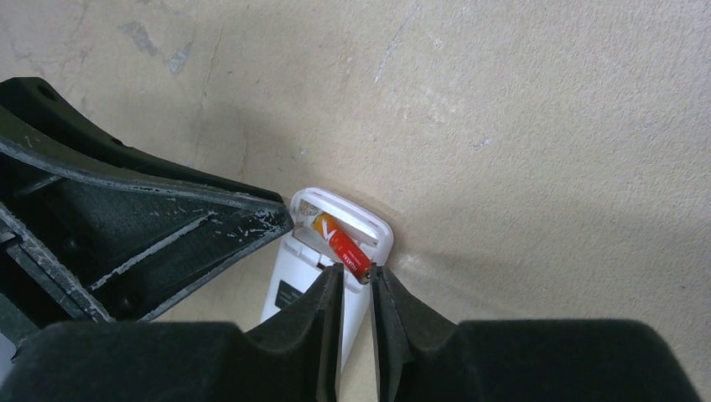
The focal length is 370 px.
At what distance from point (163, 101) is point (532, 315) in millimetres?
246

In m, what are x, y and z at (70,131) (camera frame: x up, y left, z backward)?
(0.030, 0.117, -0.144)

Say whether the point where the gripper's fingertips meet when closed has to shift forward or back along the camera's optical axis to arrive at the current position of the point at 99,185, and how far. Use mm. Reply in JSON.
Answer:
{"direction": "back", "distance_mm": 22}

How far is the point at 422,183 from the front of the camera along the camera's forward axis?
0.163 m

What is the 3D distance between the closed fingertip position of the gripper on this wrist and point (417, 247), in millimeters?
36

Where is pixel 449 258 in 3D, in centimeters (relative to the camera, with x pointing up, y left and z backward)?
(-2.4, -3.9, -16.4)

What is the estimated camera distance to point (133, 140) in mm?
259

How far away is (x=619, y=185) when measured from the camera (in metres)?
0.129

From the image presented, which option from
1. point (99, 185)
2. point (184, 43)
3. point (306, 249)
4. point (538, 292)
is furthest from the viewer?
point (184, 43)

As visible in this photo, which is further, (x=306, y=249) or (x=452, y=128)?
(x=306, y=249)

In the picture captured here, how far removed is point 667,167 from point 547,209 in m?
0.040

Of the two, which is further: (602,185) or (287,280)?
(287,280)

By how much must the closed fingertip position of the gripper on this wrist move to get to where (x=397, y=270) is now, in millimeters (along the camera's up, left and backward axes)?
(-5, -19, -29)

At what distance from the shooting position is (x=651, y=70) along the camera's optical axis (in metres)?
0.119

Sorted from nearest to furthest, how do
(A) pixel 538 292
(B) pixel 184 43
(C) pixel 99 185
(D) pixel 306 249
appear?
(C) pixel 99 185
(A) pixel 538 292
(D) pixel 306 249
(B) pixel 184 43

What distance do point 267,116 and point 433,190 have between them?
0.328 ft

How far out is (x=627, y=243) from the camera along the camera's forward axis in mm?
131

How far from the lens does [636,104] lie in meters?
0.123

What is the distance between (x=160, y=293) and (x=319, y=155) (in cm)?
9.5

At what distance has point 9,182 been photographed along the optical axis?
0.122 metres

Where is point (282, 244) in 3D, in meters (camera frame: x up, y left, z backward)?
(-0.020, 0.041, -0.187)

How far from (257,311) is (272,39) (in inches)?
6.29

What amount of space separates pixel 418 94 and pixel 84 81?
270 mm

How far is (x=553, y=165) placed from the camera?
0.452 feet

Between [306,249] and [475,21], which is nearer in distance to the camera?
[475,21]

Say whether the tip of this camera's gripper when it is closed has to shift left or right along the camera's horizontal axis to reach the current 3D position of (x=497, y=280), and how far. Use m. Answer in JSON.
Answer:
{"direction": "right", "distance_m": 0.060}

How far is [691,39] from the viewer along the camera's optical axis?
11.4cm
